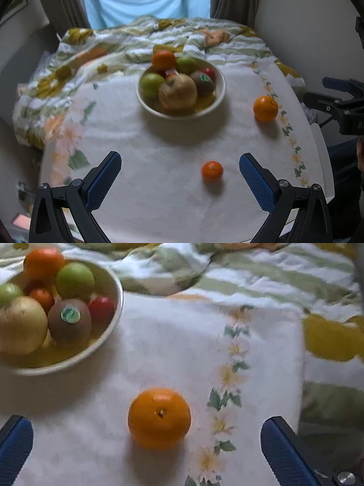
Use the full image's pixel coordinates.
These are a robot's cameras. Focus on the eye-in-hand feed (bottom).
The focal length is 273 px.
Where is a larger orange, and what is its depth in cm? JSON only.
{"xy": [159, 418], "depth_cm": 22.6}
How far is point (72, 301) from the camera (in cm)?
31.3
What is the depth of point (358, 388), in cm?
37.0
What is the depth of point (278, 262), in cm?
70.9
